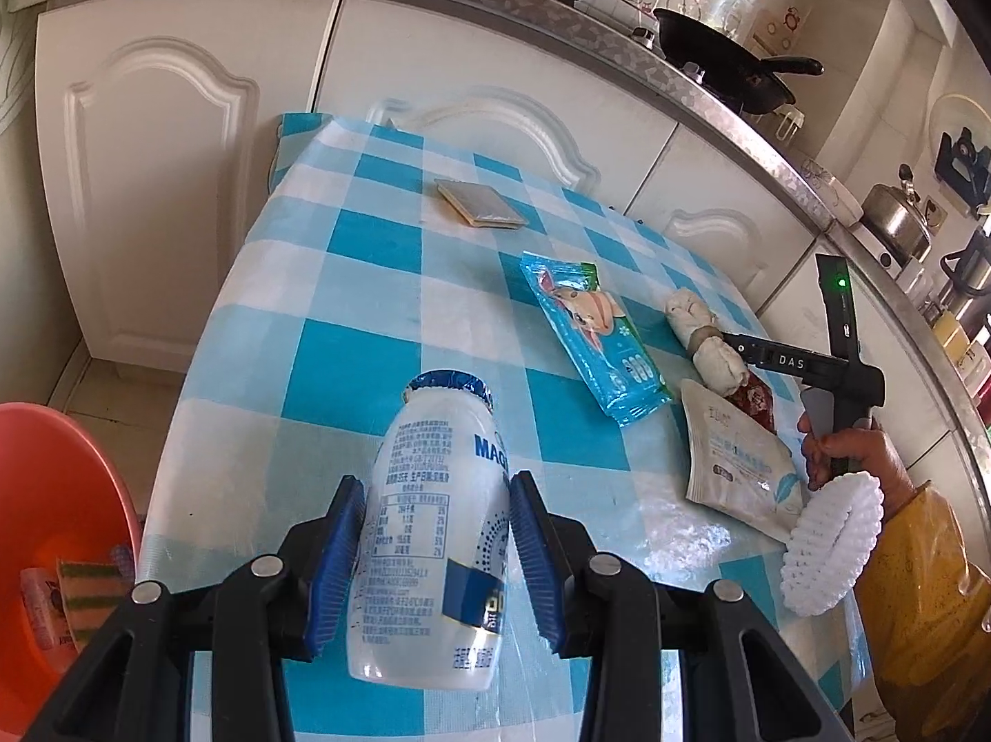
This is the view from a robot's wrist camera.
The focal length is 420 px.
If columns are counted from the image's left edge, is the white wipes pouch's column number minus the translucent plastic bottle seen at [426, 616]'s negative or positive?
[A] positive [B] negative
[A] positive
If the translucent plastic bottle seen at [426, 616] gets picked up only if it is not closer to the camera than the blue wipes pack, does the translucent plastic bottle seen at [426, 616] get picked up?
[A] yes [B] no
[B] no
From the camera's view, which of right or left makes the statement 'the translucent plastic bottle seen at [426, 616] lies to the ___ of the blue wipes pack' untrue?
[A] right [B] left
[A] right
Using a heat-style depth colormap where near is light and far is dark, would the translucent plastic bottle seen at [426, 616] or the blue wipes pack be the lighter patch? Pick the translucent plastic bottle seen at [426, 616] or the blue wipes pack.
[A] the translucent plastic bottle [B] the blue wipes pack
[A] the translucent plastic bottle
